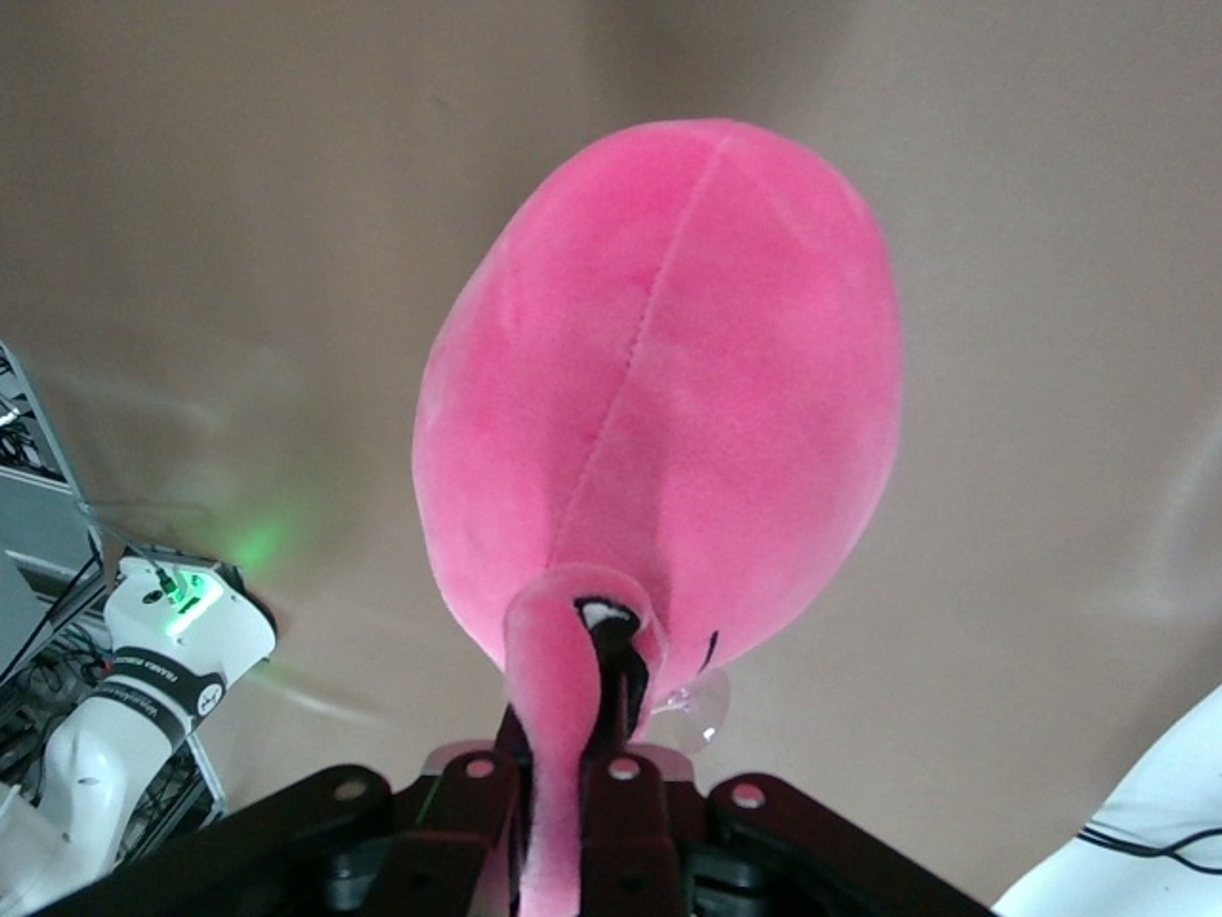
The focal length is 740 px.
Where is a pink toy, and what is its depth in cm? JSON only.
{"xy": [659, 411], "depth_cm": 17.9}
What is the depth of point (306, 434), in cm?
73.0
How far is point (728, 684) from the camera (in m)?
0.769
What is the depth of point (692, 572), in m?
0.174
